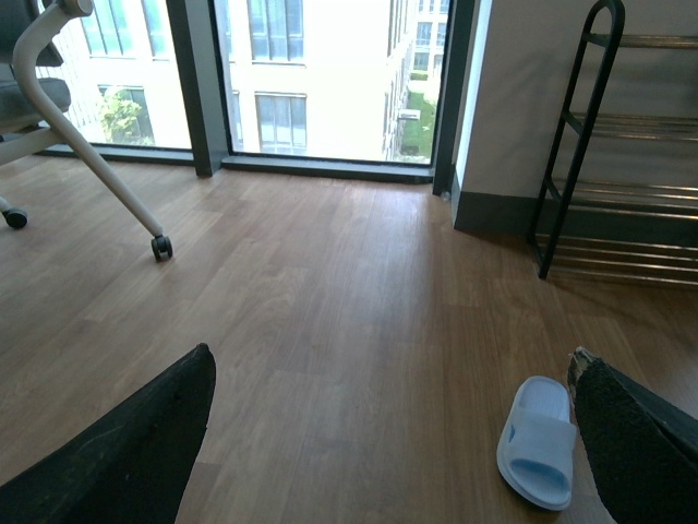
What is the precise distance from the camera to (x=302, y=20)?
1479mm

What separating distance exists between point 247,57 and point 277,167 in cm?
41.1

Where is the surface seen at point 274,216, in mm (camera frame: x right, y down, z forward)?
(-216, -152, 1279)

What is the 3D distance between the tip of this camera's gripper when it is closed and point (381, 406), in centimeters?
61.3

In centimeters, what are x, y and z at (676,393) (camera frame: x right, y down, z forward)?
(53.9, 20.5, 70.5)

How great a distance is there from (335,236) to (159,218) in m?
0.527

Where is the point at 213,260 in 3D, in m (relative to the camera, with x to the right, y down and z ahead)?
(-0.328, -0.019, 1.060)

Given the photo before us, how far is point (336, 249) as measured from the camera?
1.104 metres

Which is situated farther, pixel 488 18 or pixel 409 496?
pixel 488 18

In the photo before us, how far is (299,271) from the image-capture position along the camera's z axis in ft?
3.336

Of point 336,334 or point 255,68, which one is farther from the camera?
point 255,68

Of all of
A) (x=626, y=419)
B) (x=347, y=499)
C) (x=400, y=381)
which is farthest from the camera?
(x=400, y=381)

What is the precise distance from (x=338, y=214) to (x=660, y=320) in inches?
32.37

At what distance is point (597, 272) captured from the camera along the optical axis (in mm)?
1015

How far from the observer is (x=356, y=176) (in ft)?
5.103

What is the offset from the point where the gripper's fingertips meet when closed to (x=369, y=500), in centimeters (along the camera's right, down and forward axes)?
(1.9, 27.9, 45.7)

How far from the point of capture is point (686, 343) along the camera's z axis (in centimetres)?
80.3

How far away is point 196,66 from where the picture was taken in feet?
4.648

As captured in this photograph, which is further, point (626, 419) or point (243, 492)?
point (243, 492)

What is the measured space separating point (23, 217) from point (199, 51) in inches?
29.19

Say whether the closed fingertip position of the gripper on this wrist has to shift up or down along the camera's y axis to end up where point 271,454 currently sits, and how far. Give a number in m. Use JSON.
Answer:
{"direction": "down", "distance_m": 0.241}

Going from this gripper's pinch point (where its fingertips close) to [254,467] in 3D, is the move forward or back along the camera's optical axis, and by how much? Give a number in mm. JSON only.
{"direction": "forward", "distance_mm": 492}

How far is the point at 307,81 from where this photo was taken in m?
1.584

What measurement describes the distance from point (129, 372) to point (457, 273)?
70.3 centimetres

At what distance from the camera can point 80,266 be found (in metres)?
1.028

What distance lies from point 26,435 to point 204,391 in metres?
0.733

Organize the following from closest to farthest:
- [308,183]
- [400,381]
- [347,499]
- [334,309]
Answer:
[347,499] → [400,381] → [334,309] → [308,183]
